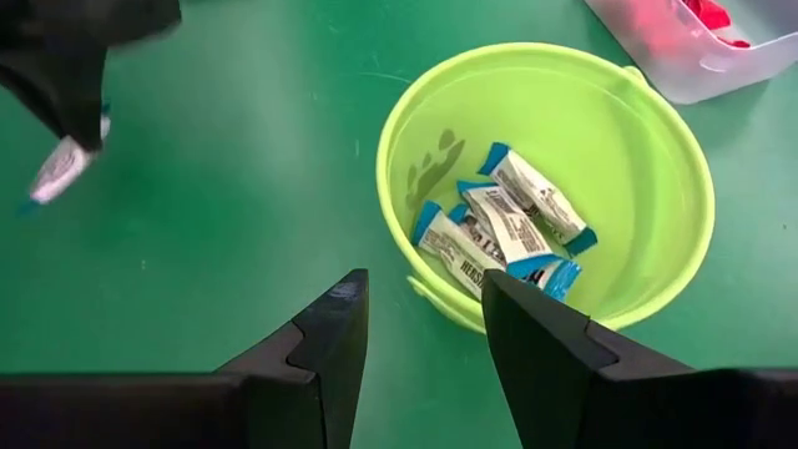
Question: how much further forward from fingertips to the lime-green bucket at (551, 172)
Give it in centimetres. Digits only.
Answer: 17

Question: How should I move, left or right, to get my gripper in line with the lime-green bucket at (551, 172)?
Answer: right

